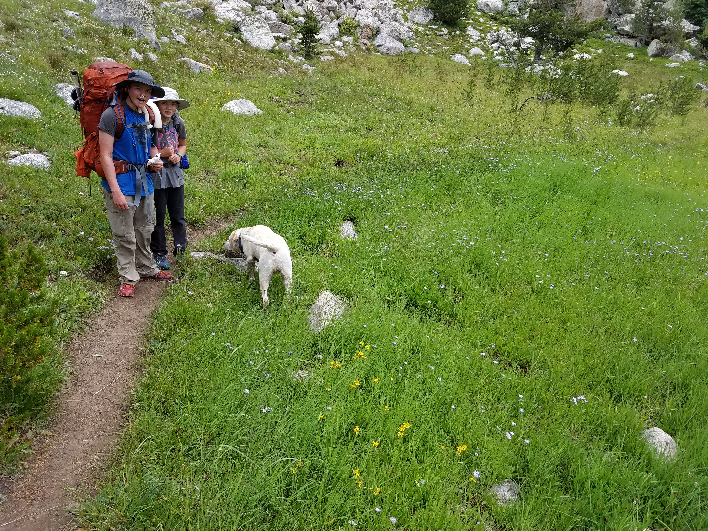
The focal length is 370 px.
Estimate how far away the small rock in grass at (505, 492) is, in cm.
293.0
